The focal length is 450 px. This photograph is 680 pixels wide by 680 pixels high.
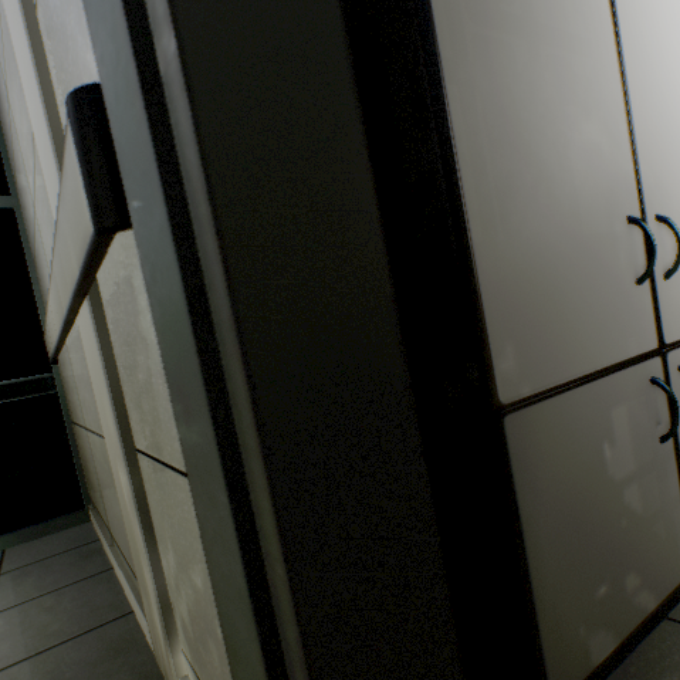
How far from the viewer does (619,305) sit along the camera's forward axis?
3.33ft

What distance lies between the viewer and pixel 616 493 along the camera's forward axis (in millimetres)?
938

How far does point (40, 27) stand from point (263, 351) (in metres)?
1.05

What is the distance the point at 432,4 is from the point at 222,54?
0.48 meters

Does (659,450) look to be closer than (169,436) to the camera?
No

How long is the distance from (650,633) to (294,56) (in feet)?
4.45

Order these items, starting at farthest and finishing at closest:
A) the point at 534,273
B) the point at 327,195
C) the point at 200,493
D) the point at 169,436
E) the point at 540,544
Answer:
1. the point at 534,273
2. the point at 540,544
3. the point at 169,436
4. the point at 200,493
5. the point at 327,195

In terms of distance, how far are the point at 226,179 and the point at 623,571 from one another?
1.04 metres

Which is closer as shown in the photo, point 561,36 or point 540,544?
point 540,544

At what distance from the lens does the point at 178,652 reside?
0.98m

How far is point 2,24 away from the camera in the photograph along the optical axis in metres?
1.56

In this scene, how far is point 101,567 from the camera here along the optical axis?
1.92 meters

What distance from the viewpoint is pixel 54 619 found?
4.95ft

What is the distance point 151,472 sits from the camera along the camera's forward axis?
2.92 ft

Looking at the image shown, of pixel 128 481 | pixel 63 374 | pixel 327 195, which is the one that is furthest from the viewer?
pixel 63 374

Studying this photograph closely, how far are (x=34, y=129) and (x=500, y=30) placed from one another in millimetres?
1117

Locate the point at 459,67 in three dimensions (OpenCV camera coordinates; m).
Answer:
(0.19, -0.43, 0.79)

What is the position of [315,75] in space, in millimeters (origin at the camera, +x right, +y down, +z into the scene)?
(-28, -272, 502)

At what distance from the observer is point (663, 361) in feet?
3.64

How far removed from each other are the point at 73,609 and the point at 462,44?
2073mm

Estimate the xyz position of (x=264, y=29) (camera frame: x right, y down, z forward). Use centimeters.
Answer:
(-8, -30, 47)

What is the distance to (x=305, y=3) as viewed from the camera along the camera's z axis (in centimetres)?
51

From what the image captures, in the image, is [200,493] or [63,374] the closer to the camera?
[200,493]
